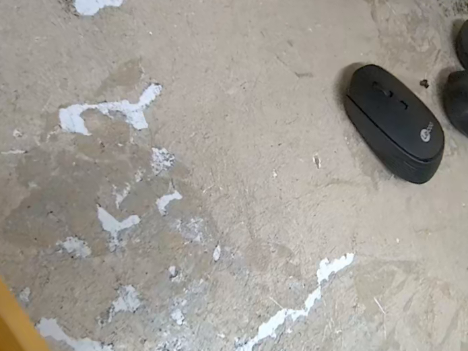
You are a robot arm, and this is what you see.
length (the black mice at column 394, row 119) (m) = 0.092
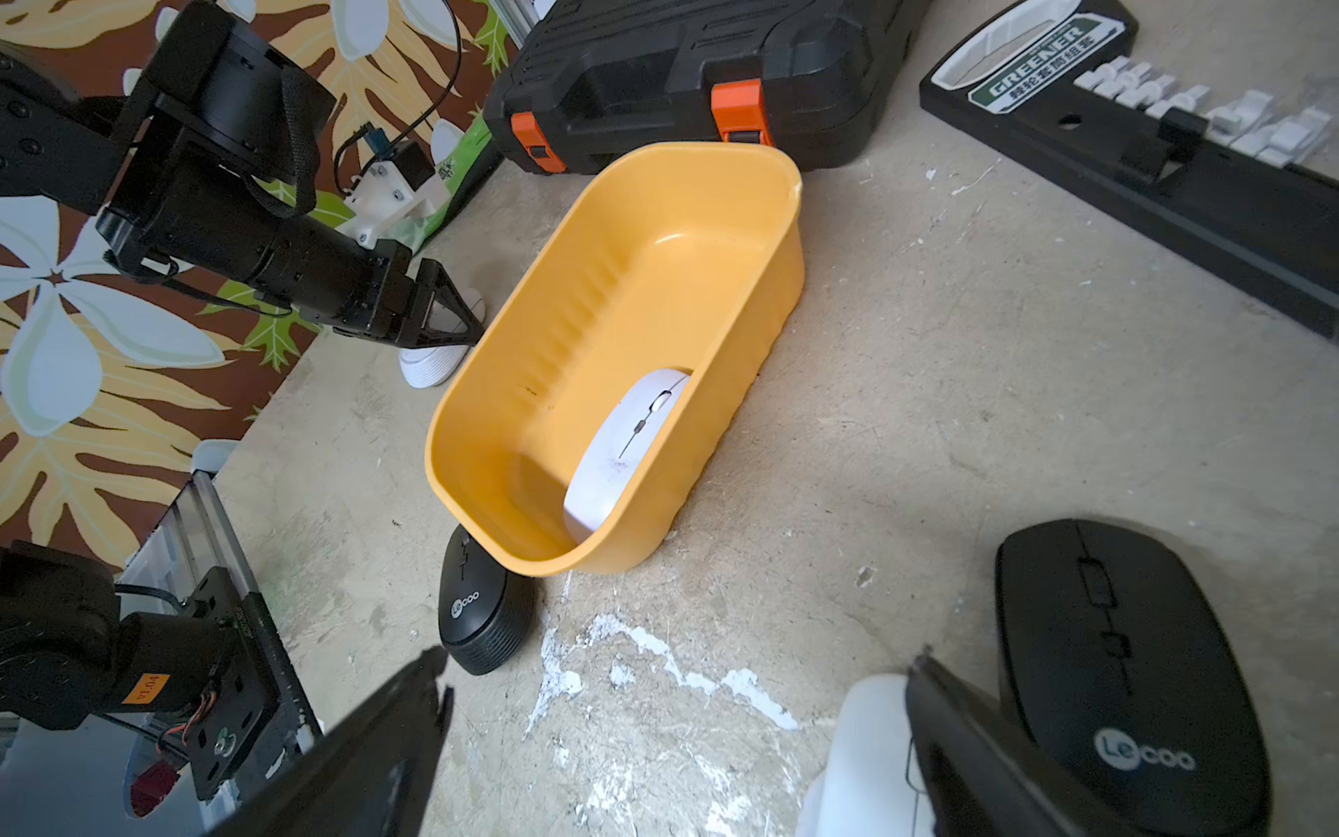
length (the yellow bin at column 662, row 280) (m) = 0.251
